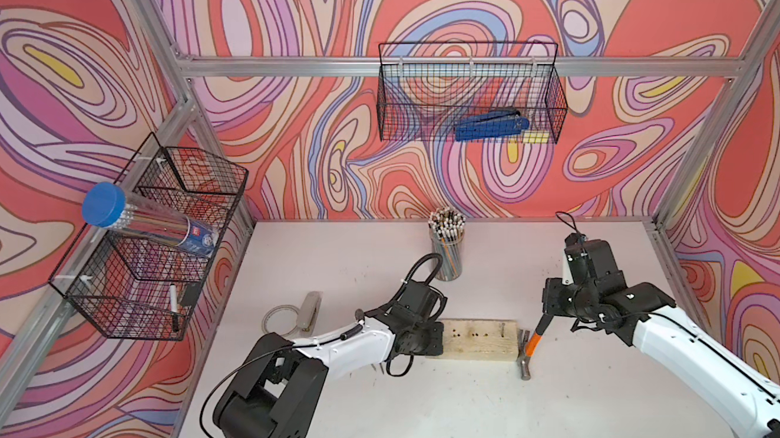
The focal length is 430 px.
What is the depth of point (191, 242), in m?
0.754
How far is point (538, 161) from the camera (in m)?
1.133
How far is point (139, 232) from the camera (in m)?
0.680
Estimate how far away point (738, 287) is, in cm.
95.9
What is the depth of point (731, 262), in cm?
97.5
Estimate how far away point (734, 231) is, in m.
0.970
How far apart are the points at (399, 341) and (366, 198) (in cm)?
62.5
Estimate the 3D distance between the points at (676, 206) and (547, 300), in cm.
69.9
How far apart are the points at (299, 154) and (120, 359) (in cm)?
59.8
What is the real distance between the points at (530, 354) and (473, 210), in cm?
49.6
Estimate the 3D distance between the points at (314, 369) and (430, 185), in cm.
78.9
